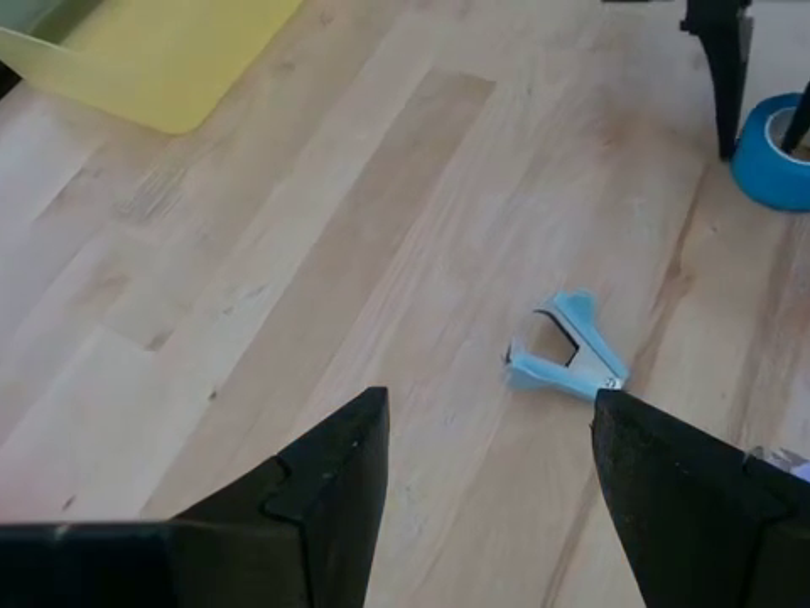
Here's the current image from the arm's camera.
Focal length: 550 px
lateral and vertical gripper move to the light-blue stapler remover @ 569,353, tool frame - 2.2 inches right, 2.3 inches down.
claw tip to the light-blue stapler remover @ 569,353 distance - 6.7 inches.
